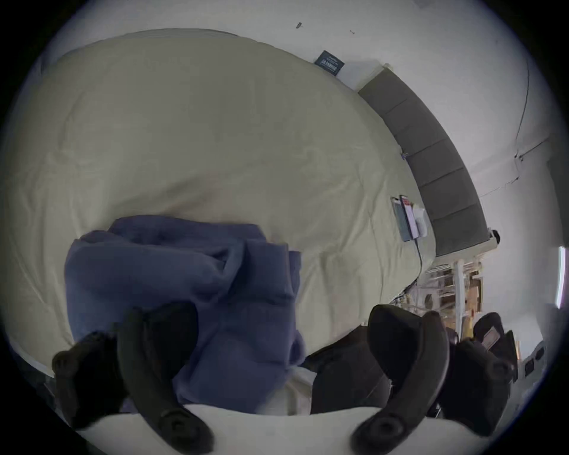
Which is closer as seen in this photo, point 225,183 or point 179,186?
point 179,186

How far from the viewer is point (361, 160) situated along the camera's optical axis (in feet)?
1.230

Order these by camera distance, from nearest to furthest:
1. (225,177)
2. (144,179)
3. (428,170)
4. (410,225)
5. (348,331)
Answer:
(144,179), (225,177), (348,331), (410,225), (428,170)

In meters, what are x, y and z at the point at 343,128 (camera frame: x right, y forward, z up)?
(0.157, 0.385, 0.269)

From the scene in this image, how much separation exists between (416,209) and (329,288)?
55.7cm

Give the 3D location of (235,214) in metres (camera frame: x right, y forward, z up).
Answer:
(-0.051, 0.168, 0.014)

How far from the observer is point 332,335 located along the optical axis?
0.653 feet

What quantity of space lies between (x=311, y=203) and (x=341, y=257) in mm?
92

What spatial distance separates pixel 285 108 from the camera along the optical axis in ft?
0.905

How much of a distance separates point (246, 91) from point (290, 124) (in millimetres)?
107

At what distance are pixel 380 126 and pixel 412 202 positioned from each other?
0.398 meters

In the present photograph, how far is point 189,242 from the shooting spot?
0.130 m

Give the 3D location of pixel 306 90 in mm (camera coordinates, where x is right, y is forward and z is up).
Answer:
(59, 363, 382)

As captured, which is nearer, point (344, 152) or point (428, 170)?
point (344, 152)

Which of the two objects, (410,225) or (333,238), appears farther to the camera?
(410,225)

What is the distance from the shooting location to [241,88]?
9.08 inches

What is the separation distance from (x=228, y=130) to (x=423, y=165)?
2.676 feet

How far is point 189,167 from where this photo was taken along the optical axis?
0.152m

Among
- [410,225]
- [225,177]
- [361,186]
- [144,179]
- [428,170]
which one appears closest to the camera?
[144,179]

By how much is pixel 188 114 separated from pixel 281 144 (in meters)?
0.143

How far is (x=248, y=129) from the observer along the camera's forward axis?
0.210 m

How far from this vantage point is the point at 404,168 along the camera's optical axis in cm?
58.8

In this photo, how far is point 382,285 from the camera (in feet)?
0.951
